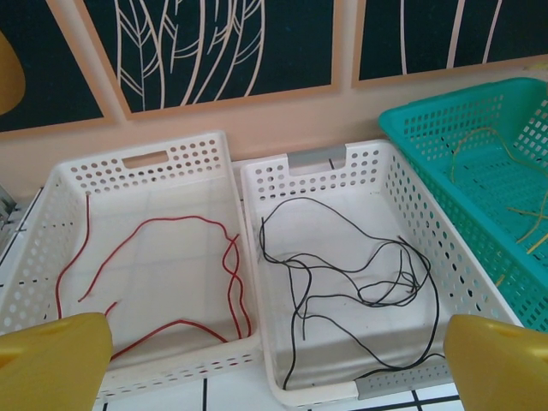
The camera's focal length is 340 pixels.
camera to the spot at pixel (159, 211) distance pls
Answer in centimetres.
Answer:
Roughly 51.3 centimetres.
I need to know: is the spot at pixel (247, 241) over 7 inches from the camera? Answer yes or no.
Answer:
Yes.
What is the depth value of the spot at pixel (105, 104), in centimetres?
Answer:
Roughly 49.8 centimetres.
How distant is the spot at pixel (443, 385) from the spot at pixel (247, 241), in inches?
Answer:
Roughly 9.2 inches.
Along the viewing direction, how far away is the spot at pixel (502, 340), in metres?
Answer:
Roughly 0.075 metres.
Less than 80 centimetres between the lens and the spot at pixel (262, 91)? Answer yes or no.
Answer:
Yes.
